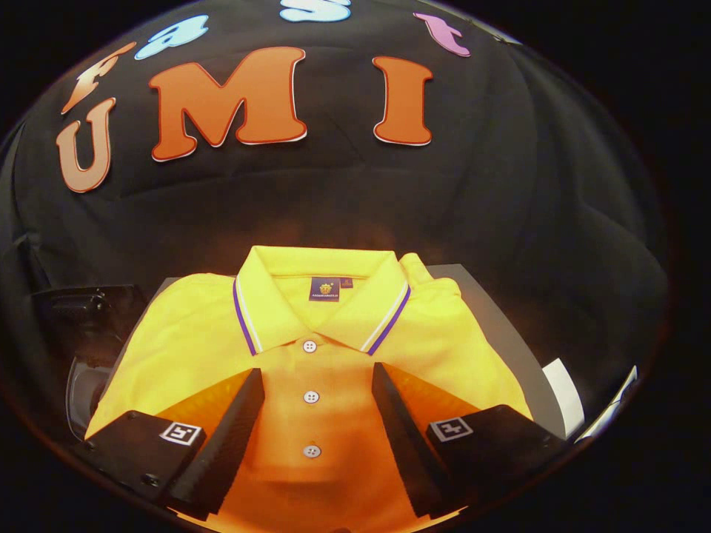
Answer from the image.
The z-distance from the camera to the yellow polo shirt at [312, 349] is 16 centimeters.
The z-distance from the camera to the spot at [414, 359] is 16 centimeters.
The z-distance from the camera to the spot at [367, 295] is 21 centimeters.
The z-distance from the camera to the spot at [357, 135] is 51 centimeters.
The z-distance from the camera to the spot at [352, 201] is 61 centimeters.
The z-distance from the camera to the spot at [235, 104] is 38 centimeters.
